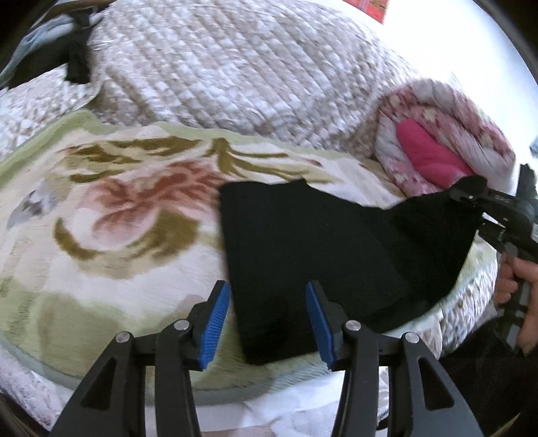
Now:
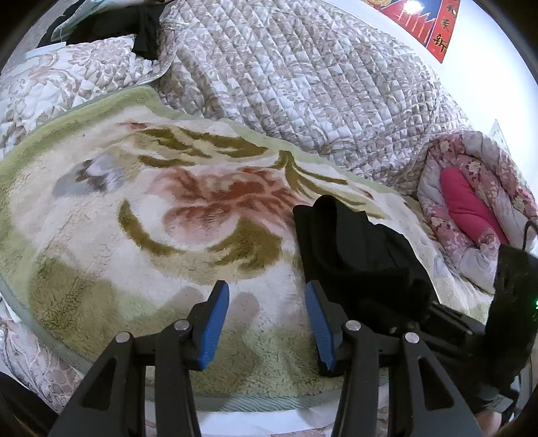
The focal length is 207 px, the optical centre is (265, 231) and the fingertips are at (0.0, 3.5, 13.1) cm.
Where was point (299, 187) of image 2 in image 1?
[232, 169]
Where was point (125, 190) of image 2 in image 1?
[59, 208]
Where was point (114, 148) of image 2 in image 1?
[51, 174]
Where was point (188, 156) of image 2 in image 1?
[117, 165]
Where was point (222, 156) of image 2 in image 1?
[152, 157]
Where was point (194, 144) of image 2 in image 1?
[123, 153]
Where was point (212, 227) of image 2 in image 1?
[134, 224]
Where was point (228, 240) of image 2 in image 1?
[146, 233]
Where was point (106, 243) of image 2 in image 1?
[44, 258]
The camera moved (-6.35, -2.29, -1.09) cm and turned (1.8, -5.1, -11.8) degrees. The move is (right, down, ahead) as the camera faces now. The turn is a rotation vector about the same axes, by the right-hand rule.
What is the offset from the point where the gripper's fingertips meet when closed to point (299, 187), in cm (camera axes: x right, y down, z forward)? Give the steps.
Match in image 1: (232, 169)
Lens distortion: small
With the camera's turn undone = (232, 169) rotated by (-1.8, 5.1, 11.8) degrees = (263, 173)
Parallax in x = 263 - 299 = -36 px
Pixels from centre = 263 - 265 = -2 px
Depth = (focal length * move right - pixels from centre * move ahead) / parallax = (207 * (-6.35) - (-2) * (-1.09)) / (-36) = (-1314.45 - 2.18) / (-36) = -1316.63 / (-36) = 36.6 cm
Right of the camera ≈ 6.0 cm
Down from the camera ≈ -7.9 cm
From the fingertips = (right, down, depth) - fingertips = (6.0, -7.9, 36.6) - (0.0, 3.5, 13.1) = (6.0, -11.4, 23.5) cm
If I closed now, would that point be between the fingertips? no
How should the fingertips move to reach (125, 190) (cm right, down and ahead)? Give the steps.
Match in image 1: (59, 208)
Lens distortion: too large to triangulate
Depth ≈ 17.1 cm
Right of the camera ≈ -14.1 cm
Down from the camera ≈ -4.1 cm
From the fingertips = (right, down, depth) - fingertips = (-14.1, -4.1, 17.1) - (0.0, 3.5, 13.1) = (-14.1, -7.6, 4.0) cm
If I closed now, would that point be between the fingertips? no
